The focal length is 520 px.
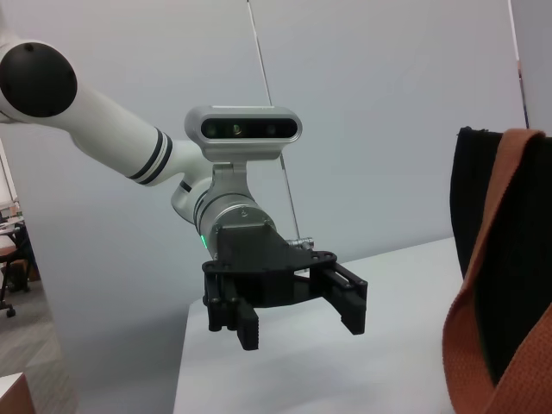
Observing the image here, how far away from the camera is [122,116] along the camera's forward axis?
1.630 ft

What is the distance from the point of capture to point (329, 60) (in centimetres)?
80.8

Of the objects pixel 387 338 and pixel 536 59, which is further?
pixel 536 59

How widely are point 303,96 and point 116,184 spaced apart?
1.036 ft

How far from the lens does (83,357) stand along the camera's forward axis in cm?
81.9

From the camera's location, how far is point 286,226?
83.2 centimetres

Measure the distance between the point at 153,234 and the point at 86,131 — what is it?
1.169 feet

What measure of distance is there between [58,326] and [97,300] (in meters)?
0.070

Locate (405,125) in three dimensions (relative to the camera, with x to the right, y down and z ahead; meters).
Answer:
(0.197, -0.132, 0.835)

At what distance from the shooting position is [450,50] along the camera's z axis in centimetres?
82.9

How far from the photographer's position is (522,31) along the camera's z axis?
0.828 metres

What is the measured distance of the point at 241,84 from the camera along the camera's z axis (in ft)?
2.613

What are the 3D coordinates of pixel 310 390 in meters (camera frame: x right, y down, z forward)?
(0.025, 0.159, 0.458)

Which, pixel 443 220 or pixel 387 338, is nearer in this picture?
pixel 387 338

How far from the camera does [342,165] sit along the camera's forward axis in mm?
831

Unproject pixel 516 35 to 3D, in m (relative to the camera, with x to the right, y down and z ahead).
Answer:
(0.371, -0.274, 0.837)

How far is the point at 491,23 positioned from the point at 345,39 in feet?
0.772

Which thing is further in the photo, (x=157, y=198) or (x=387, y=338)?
(x=157, y=198)

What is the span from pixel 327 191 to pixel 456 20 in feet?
1.098

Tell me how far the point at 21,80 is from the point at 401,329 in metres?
0.416

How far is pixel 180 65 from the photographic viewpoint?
0.783 metres
